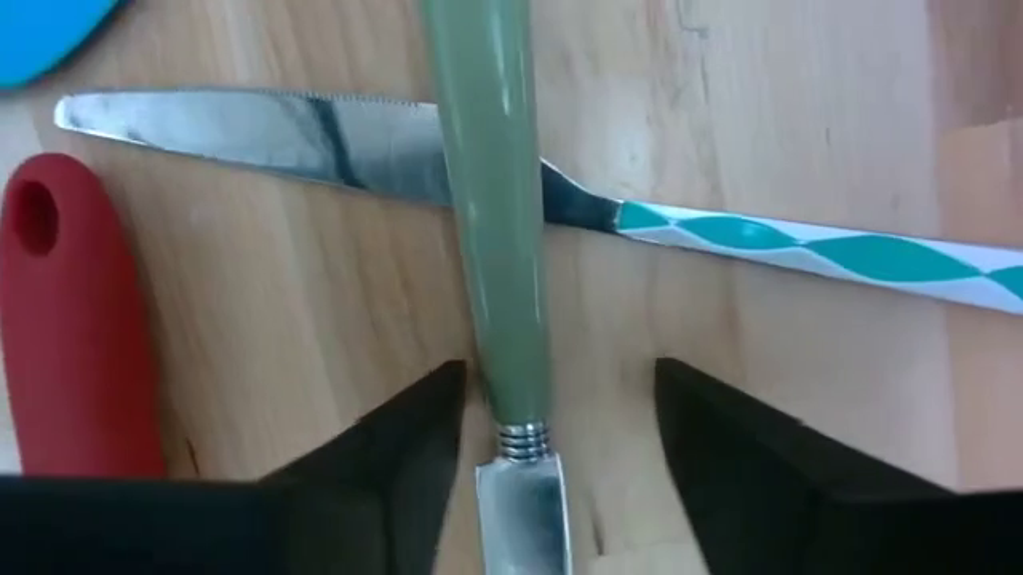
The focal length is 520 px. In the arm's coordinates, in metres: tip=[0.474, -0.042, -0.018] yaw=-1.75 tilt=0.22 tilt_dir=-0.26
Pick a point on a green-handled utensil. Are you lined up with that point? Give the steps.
Green-handled utensil: at (477, 29)
Spot straight below the gripper: (561, 377)
Gap right in the picture ≈ -0.016 m
Gap up in the picture ≈ 0.059 m
Picture right, in the arm's axes = (cos(yaw), sin(yaw)) = (cos(-1.75), sin(-1.75)) = (-0.178, -0.984)
Picture up, in the arm's axes = (-sin(yaw), cos(yaw)) = (0.984, -0.178)
Move = gap right * picture right + gap up * picture up = -0.016 * (-0.178, -0.984) + 0.059 * (0.984, -0.178) = (0.061, 0.005) m
Goal = tip + move = (0.474, -0.042) + (0.061, 0.005) = (0.535, -0.037) m
Length of the move = sqrt(0.061^2 + 0.005^2) = 0.061 m
Lined up (within 0.02 m)? 0.061 >= 0.02, so no
